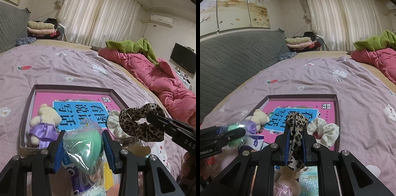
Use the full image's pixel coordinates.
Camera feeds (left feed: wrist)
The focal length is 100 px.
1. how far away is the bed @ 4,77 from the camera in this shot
approximately 26.6 centimeters
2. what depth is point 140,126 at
approximately 18.3 centimeters
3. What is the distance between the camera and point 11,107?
approximately 19.4 centimeters
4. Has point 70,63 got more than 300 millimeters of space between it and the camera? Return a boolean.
true
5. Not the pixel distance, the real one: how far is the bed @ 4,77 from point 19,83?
approximately 9.4 centimeters
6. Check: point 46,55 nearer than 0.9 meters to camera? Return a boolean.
true
